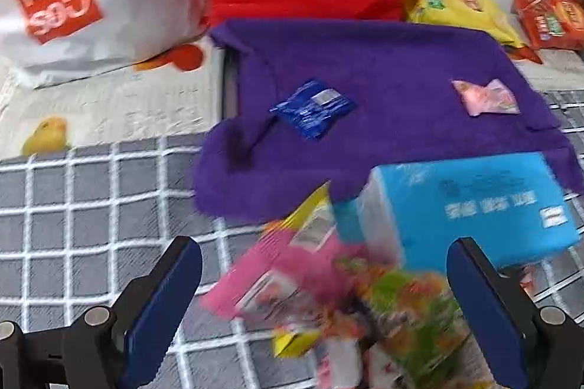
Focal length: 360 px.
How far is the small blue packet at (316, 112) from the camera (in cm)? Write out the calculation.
True size: about 4.7 cm
Edges: (296, 89), (329, 127)
Apparent size = sqrt((329 - 296)^2 + (127 - 89)^2) = 50 px
Distance from the camera = focal length * true size / apparent size = 360 * 4.7 / 50 = 33.8 cm
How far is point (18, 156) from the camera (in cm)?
24.3
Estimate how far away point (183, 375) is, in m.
0.185
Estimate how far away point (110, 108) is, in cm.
31.6
